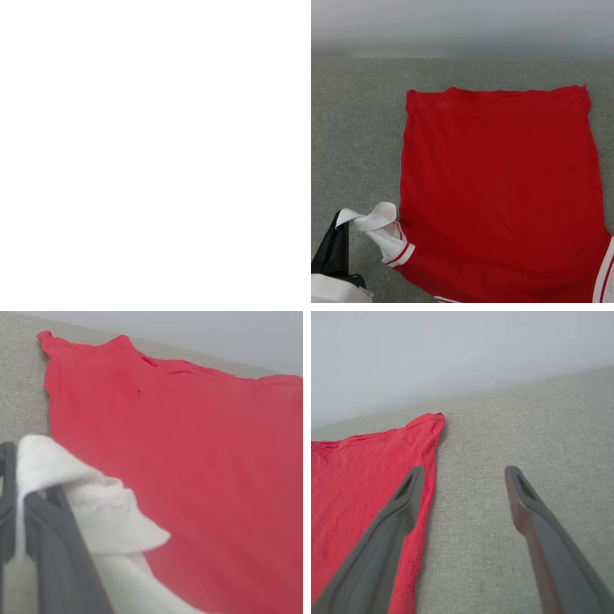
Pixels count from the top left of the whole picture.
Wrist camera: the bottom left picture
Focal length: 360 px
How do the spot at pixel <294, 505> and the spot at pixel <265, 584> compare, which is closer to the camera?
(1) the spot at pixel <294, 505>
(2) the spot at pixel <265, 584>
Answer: 2
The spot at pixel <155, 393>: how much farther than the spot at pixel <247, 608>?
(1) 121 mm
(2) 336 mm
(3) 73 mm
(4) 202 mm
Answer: 1
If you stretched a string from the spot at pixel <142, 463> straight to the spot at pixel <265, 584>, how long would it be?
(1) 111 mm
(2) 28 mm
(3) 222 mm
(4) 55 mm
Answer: 1
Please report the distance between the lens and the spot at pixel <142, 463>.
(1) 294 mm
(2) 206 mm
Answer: 1
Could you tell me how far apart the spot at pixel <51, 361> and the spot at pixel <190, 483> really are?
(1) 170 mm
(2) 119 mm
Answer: 1
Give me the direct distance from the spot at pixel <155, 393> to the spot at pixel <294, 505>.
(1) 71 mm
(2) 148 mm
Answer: 2
